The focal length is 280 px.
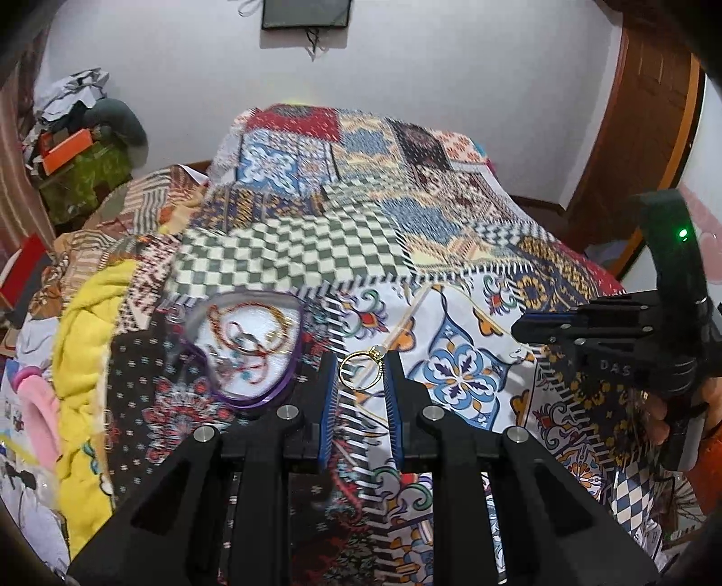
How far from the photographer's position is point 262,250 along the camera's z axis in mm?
275

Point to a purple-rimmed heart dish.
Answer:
(246, 345)

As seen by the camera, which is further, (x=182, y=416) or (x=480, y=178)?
(x=480, y=178)

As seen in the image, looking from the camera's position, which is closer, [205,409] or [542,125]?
[205,409]

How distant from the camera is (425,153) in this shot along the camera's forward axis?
25.52 inches

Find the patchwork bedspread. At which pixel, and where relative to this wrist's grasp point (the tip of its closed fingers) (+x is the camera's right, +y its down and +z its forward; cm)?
(316, 253), offset (-4.5, -7.2, 14.3)

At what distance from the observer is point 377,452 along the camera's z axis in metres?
0.168

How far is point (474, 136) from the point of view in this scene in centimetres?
139.9

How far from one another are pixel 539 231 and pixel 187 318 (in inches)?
24.68

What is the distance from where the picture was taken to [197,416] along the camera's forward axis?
0.555ft

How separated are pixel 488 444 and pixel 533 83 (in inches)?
77.32

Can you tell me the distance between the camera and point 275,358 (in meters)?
0.191

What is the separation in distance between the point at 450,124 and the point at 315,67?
814 millimetres

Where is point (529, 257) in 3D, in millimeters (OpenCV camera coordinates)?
(234, -46, 337)

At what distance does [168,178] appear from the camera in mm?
704

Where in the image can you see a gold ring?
(361, 368)

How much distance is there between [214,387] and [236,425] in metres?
0.035

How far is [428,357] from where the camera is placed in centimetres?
22.9

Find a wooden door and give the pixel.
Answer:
(641, 135)

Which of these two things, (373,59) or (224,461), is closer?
(224,461)

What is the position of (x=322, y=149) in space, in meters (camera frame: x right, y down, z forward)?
(-0.092, -0.325, 0.581)
